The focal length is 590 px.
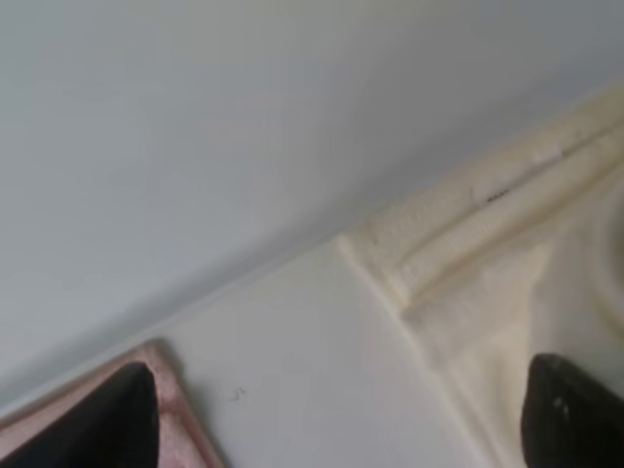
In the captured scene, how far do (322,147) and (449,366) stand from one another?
0.265 feet

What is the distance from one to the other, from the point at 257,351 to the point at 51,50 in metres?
0.10

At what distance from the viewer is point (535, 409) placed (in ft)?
0.34

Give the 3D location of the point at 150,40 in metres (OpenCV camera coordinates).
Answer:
(-0.044, -0.053, 0.165)

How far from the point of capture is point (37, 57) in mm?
164

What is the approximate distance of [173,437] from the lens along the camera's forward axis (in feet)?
0.61

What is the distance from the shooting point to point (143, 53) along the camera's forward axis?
0.17m

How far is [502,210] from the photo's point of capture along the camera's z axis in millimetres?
184

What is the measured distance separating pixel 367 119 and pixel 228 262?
0.06 meters

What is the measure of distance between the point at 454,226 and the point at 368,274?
3.0 centimetres

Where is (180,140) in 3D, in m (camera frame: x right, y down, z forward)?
(-0.037, -0.026, 0.171)

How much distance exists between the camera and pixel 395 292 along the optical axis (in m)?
0.18

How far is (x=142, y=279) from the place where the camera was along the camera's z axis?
17.6 cm

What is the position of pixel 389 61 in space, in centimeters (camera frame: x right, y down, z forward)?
(2.3, -4.9, 17.2)

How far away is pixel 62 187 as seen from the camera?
0.559ft

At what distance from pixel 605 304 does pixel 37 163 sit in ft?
0.58

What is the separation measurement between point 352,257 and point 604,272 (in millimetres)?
80

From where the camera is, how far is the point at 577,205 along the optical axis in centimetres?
18.6
